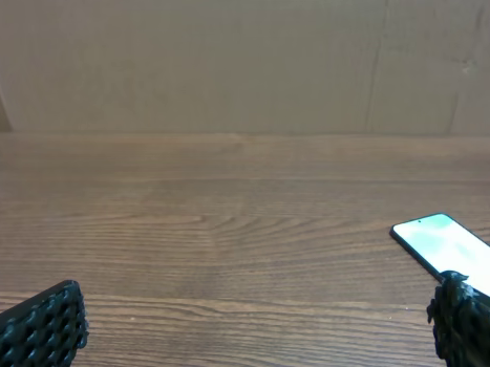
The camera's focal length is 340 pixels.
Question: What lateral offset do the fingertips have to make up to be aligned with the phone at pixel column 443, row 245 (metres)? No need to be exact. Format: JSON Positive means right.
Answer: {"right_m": 0.20}

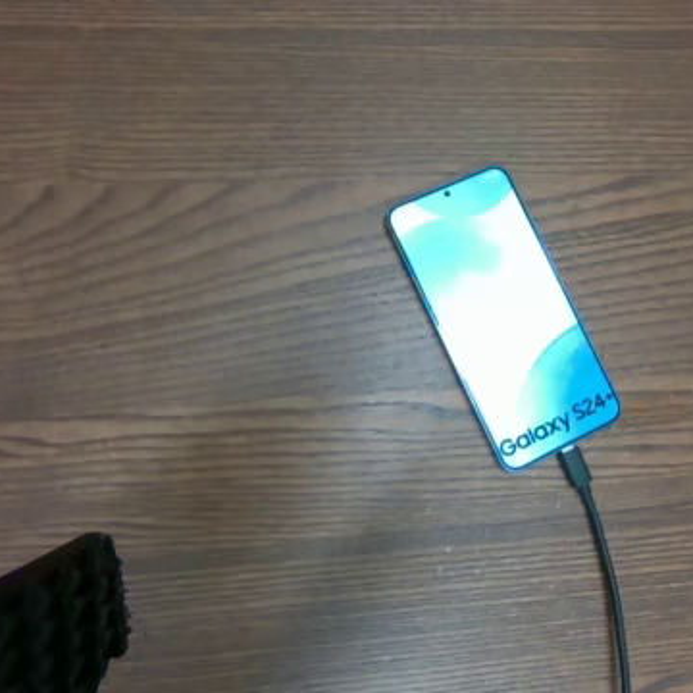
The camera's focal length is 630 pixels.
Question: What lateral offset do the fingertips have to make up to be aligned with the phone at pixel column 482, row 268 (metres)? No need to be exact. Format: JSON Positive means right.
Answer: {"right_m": 0.03}

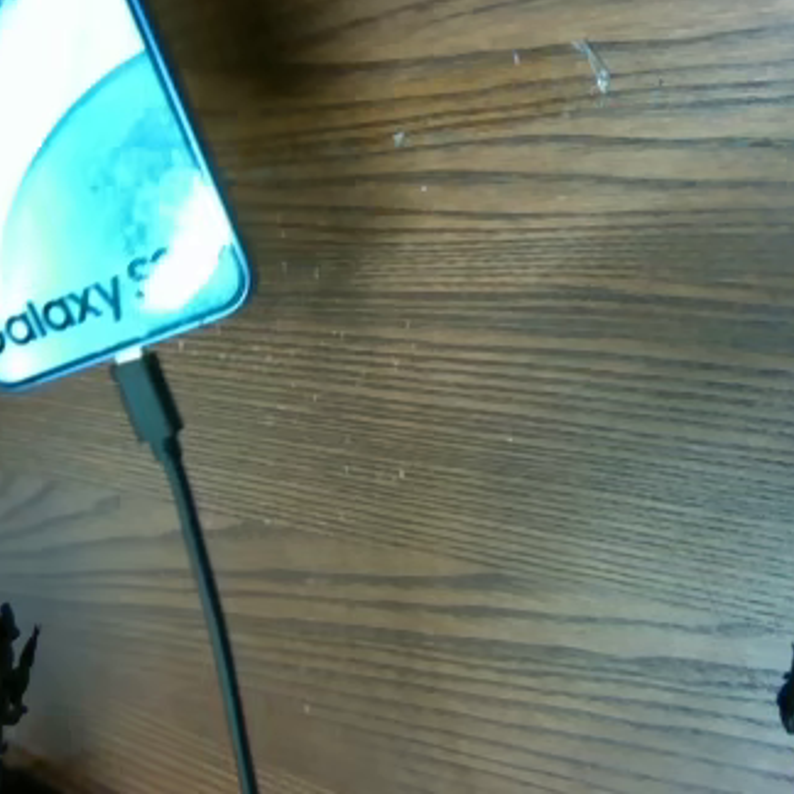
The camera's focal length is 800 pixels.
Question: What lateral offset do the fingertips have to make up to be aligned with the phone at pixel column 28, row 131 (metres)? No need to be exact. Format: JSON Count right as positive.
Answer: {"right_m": -0.09}

